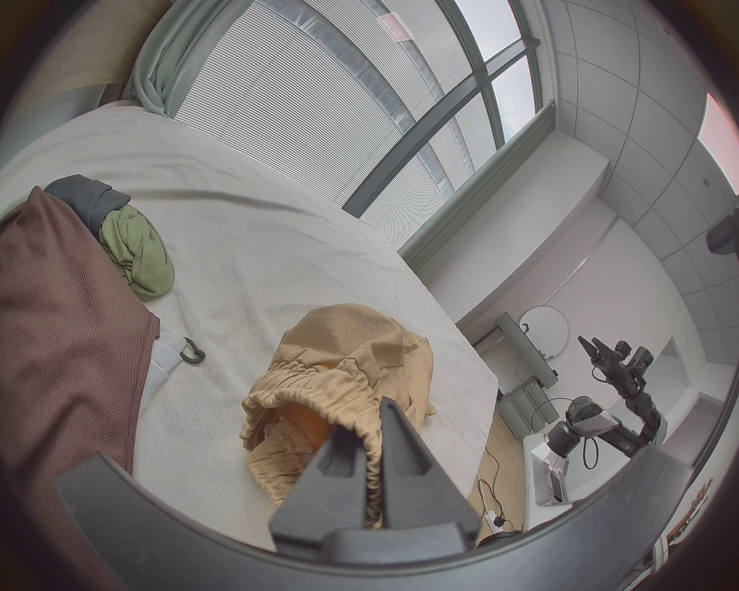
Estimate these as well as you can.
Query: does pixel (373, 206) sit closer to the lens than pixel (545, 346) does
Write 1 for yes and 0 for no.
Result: 1
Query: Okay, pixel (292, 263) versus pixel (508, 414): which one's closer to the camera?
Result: pixel (292, 263)
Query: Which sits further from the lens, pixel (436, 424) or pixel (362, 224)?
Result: pixel (362, 224)
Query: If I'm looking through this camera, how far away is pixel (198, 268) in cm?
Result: 23 centimeters
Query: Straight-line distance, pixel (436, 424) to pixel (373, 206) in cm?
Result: 151 centimeters
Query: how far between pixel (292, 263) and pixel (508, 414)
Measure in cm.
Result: 261 centimeters
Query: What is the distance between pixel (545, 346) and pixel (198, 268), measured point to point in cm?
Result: 306 centimeters
